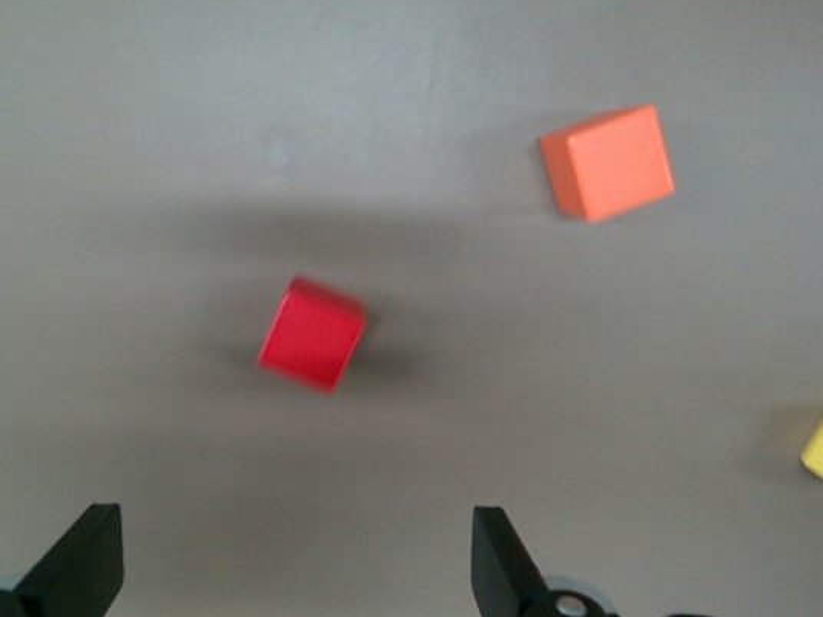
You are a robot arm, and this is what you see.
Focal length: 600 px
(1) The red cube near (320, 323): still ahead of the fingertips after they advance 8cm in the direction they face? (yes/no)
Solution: Yes.
